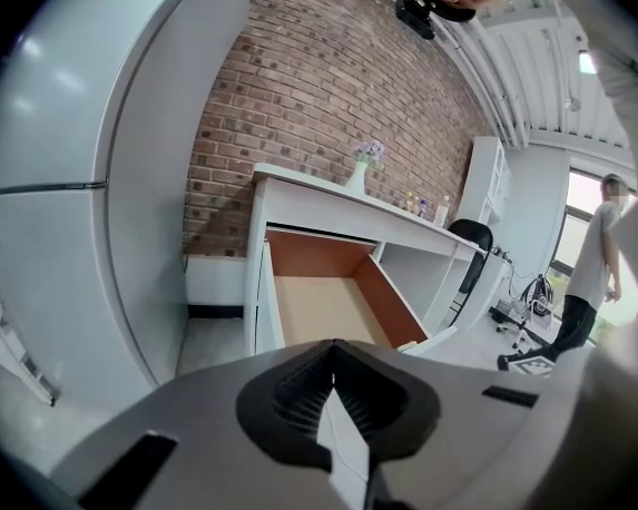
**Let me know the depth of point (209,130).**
58.0 cm.

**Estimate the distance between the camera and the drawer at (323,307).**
That's 38.7 cm.

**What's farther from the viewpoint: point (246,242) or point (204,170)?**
Farther: point (246,242)

